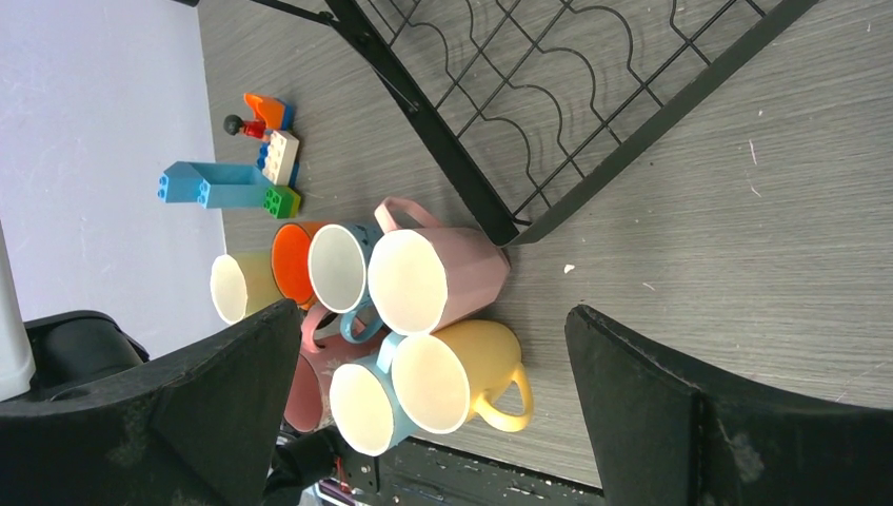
<question>If something is placed just right of the yellow mug at (x=457, y=368) in the picture, is it on the side of the yellow mug at (x=457, y=368) that faces the orange mug at (x=296, y=234)?
(a) yes
(b) no</question>
<answer>(b)</answer>
<question>If a scanner swept across the photo starting from its right edge, which would it reach first, the orange mug at (x=296, y=234) or the yellow mug at (x=457, y=368)?
(a) the orange mug
(b) the yellow mug</question>
<answer>(b)</answer>
